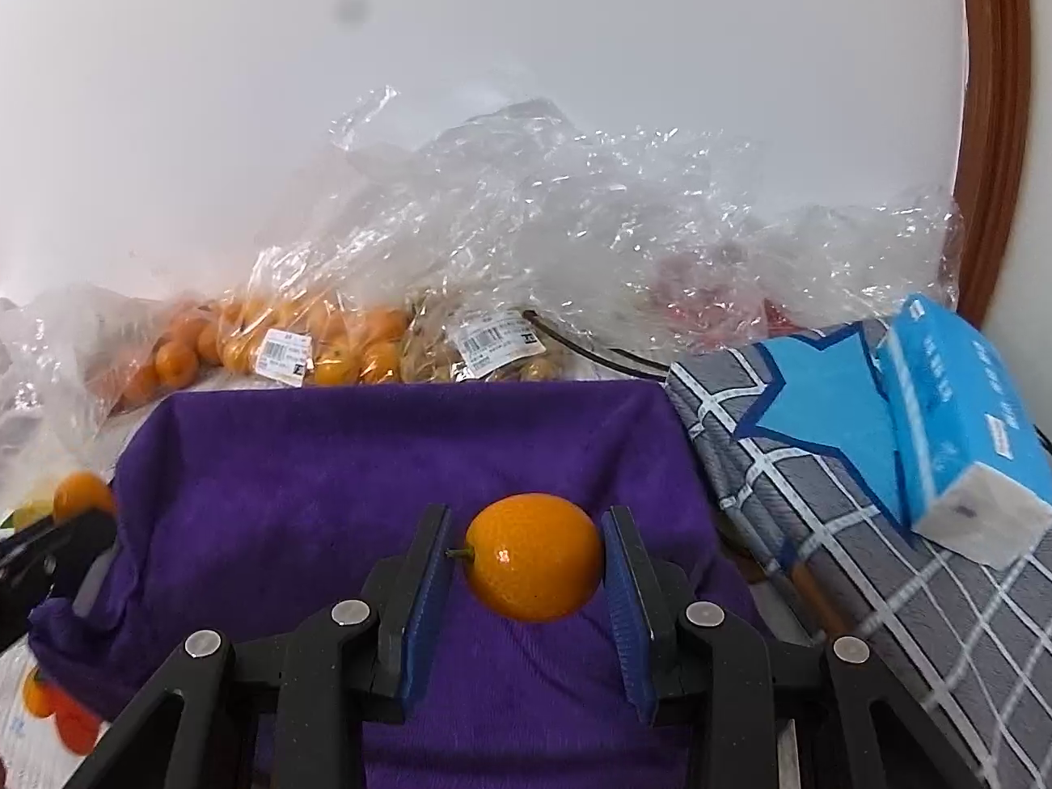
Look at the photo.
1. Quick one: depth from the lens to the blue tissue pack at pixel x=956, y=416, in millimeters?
171mm
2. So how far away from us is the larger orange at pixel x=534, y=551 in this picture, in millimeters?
104mm
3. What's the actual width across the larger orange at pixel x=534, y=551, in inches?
1.2in
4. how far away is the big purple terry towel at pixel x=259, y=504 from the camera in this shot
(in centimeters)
25.0cm
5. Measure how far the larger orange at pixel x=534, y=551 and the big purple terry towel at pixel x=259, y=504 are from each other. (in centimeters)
21.4cm
